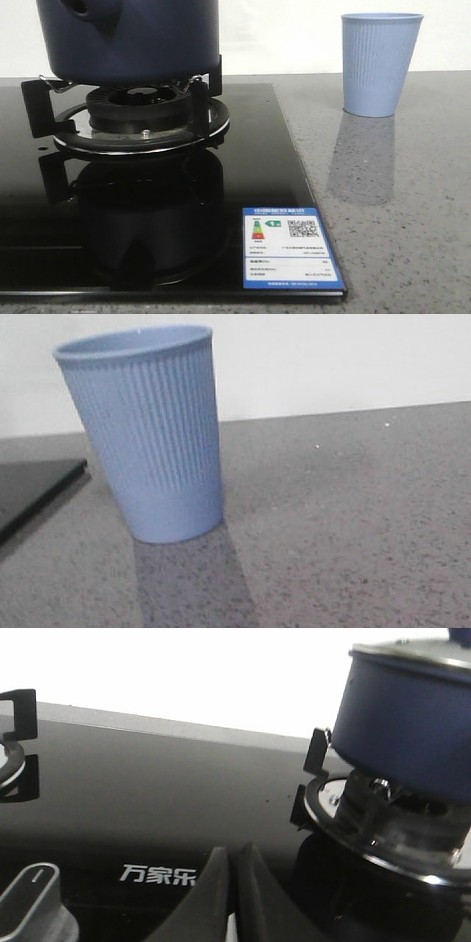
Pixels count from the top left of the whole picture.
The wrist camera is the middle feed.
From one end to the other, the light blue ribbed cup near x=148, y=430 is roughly 12 cm.
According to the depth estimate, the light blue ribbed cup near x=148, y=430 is 30 cm from the camera.
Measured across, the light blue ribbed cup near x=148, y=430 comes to 7 cm.
